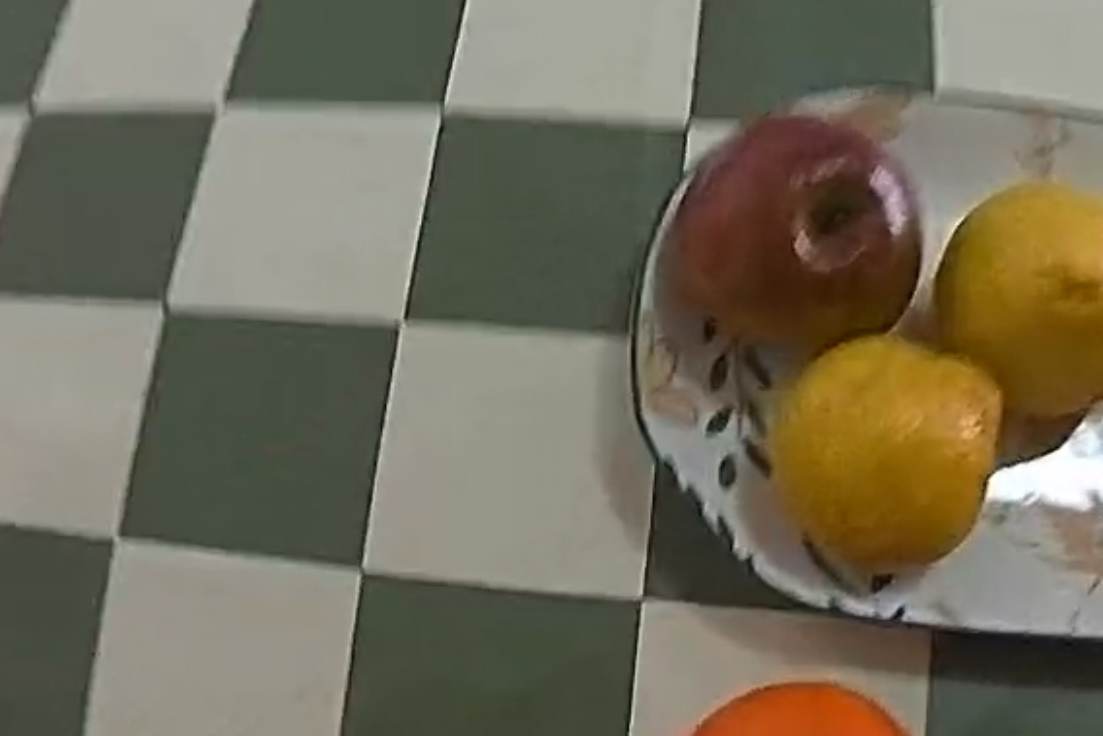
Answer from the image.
The straight-line distance between the red apple at pixel (793,241) and the patterned plate at pixel (1096,540) is 123 mm.
To grasp the red apple at pixel (793,241), the gripper must open about 62 mm.
The distance between the lens and the yellow citrus fruit at pixel (1041,294) is 274 mm.
